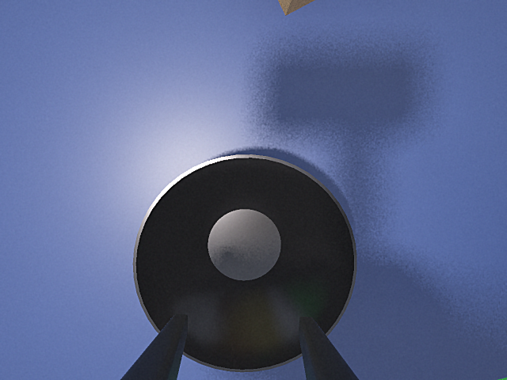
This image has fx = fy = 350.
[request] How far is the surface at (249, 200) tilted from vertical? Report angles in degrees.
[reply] 43
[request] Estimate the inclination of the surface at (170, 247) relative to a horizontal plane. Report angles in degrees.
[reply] 51
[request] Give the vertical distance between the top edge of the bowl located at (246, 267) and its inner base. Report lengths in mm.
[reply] 43
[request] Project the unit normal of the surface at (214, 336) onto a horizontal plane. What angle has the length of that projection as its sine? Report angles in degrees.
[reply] 54
